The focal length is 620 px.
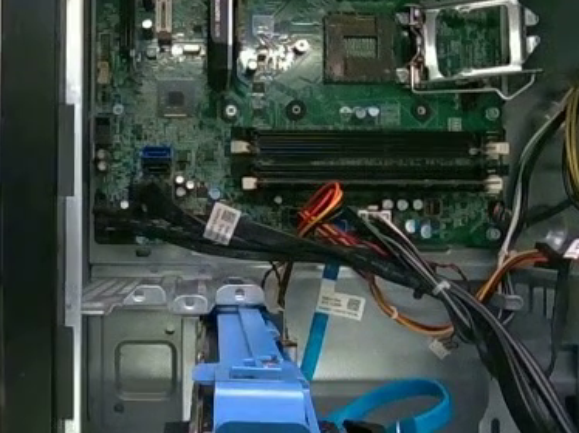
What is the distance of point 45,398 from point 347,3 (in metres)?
0.286

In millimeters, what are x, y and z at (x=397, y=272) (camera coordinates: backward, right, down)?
(-320, 53, 28)

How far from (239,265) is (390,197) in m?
0.098

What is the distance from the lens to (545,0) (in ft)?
1.177

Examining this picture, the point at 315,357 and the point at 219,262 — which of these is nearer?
the point at 315,357

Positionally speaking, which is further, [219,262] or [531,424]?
[219,262]

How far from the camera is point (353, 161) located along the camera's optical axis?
1.197 ft

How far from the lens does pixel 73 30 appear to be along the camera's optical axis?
0.204 meters

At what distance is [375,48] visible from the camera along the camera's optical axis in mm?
378

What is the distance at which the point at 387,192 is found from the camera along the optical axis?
37.1 cm

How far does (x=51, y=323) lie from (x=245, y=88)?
0.689ft

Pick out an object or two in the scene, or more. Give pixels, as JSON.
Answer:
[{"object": "blue flat cable", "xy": [397, 412]}]

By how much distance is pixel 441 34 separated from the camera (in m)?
0.384

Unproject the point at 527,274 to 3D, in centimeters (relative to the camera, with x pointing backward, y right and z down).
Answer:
(-35.5, 12.9, 3.2)

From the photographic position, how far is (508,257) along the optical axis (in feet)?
1.210

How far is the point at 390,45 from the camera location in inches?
14.85

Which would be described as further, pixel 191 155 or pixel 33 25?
pixel 191 155

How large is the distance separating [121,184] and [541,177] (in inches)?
10.11
